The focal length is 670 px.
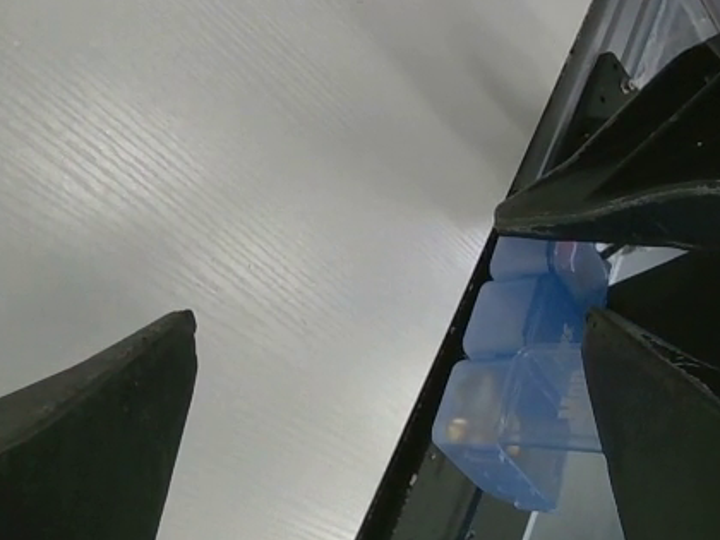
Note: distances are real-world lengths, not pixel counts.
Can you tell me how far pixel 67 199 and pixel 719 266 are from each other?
10.55 inches

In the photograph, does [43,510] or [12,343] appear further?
[12,343]

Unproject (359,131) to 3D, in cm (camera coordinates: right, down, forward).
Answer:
(0.0, -8.6, 41.1)

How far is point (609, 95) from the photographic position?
0.561 m

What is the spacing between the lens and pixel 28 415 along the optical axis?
9.2cm

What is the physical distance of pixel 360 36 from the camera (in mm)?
413

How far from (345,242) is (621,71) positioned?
33.6 centimetres

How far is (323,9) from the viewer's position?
0.396 meters

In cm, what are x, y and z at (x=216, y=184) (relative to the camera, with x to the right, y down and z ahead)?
(-7.5, -4.5, 35.3)

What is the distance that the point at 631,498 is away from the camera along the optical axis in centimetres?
11.6

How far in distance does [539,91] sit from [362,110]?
183 mm

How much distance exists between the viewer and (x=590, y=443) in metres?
0.180

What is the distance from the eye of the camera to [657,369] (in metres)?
0.104

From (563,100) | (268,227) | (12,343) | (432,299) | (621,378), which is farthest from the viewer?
(563,100)

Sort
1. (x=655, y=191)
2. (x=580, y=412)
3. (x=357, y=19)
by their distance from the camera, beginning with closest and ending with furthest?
(x=655, y=191), (x=580, y=412), (x=357, y=19)

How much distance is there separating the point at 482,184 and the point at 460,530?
23.9 centimetres

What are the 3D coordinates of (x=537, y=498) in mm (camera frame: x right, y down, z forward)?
(48, 61, 179)

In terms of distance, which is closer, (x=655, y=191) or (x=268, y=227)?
(x=655, y=191)

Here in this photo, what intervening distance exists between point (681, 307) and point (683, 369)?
0.340 feet

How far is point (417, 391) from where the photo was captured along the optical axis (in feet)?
1.431

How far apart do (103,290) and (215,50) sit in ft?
0.450

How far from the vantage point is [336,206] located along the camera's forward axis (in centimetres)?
39.9

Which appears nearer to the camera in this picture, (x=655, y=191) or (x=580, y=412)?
(x=655, y=191)
